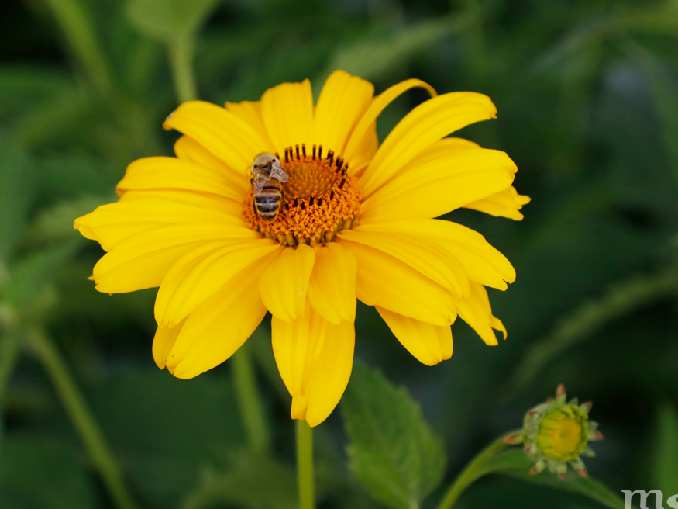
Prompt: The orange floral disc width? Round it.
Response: My estimate is 2 centimetres.

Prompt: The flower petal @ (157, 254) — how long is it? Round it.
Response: It comes to about 3 centimetres.

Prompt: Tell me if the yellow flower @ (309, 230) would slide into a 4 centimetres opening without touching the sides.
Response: no

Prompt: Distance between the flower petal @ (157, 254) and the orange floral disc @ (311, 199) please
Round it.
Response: Just about 3 centimetres.

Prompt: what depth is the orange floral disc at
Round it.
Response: Maybe 18 centimetres.

